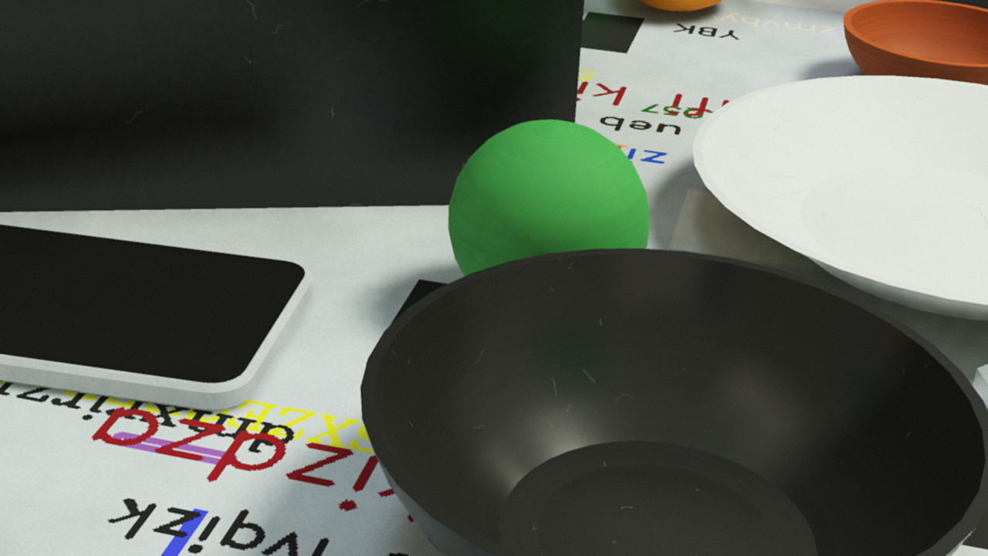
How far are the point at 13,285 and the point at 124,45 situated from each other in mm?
84

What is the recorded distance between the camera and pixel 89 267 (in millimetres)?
407

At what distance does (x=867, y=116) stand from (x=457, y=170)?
15.8cm

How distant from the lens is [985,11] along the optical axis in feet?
1.95

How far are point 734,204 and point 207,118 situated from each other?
0.544ft

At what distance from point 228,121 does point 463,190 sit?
100 mm

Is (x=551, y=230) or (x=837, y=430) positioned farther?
(x=551, y=230)

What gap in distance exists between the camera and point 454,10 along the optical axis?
1.441 feet

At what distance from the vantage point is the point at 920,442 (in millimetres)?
315

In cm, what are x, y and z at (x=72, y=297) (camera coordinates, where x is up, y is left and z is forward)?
(-0.5, 11.6, 39.2)

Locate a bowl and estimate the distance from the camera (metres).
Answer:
[920,38], 0.603 metres

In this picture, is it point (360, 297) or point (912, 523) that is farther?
point (360, 297)

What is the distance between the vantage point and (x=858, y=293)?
0.43 metres

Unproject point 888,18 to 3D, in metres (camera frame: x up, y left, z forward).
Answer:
(0.109, -0.166, 0.601)

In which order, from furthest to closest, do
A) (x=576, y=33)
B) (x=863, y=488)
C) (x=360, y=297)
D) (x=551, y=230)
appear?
(x=576, y=33) → (x=360, y=297) → (x=551, y=230) → (x=863, y=488)

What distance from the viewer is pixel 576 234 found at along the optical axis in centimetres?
37.3

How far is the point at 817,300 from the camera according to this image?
0.34 metres

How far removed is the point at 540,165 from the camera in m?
0.38
